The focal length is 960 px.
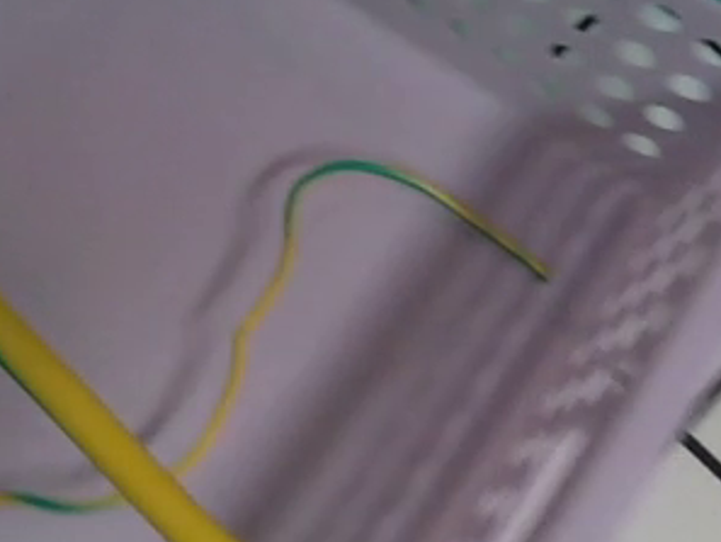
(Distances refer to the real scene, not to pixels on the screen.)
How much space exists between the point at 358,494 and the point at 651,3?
0.138 m

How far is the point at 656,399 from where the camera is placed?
0.580 feet

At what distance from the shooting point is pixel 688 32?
0.709ft

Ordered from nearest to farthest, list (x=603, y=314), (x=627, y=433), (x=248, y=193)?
1. (x=627, y=433)
2. (x=603, y=314)
3. (x=248, y=193)

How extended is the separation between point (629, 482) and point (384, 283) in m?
0.107

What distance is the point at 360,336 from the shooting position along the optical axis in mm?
260

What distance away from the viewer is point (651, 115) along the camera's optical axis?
9.89 inches

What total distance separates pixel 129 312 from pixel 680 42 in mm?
153

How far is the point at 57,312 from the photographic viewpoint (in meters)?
0.256

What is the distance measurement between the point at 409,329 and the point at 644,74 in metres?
0.089

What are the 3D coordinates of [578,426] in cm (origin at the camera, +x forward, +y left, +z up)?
(19.7, -4.5, -3.2)

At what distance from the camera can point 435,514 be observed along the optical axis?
0.247 metres

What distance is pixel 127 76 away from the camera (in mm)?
278

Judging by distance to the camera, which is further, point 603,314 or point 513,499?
point 603,314

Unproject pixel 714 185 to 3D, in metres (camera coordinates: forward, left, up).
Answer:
(0.221, -0.081, 0.019)

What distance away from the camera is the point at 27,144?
0.884ft

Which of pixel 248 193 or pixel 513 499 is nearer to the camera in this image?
pixel 513 499
